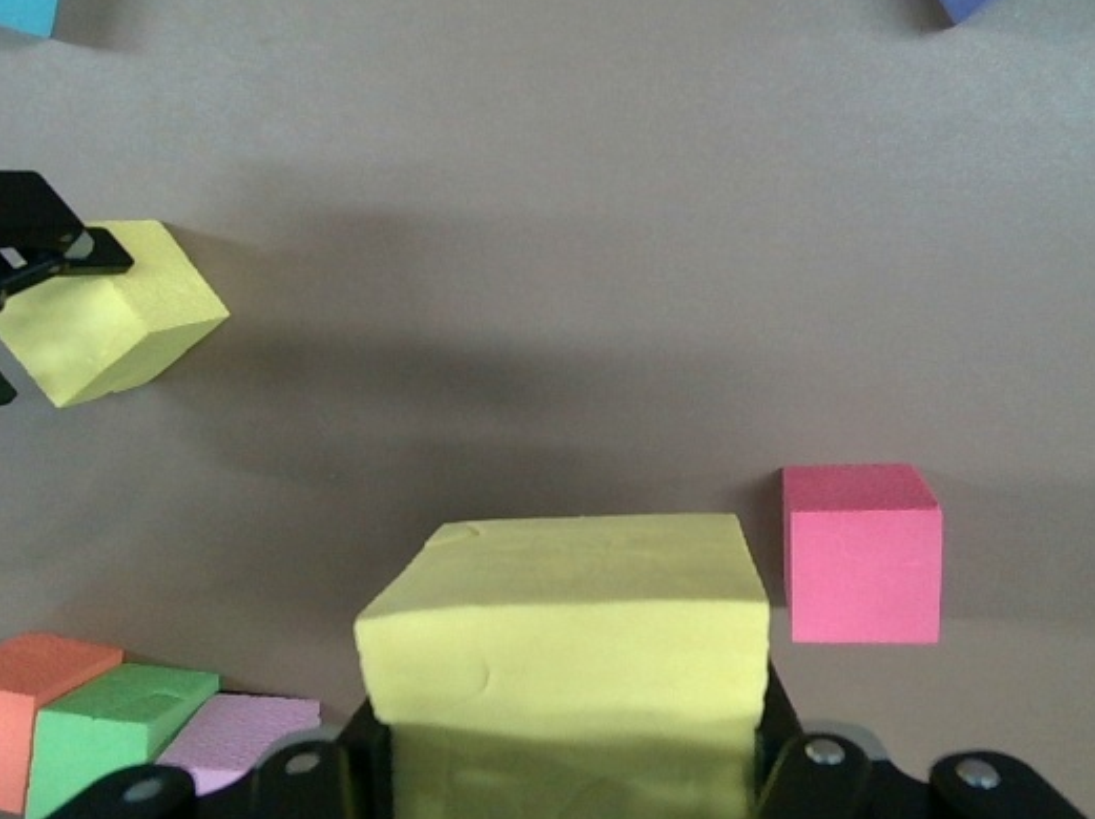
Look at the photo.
How wide does the pink block at column 860, row 521 measure? Report lengths in cm. Answer in JSON.
=> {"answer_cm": 6.2}
Guess how far the green block at column 114, row 725 is from the lens. Report lengths in cm. Answer in JSON.
=> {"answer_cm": 39.3}
Need to know the nearer one: the orange block at column 26, row 673 or the pink block at column 860, row 521. Answer in JSON.
=> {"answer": "pink block"}
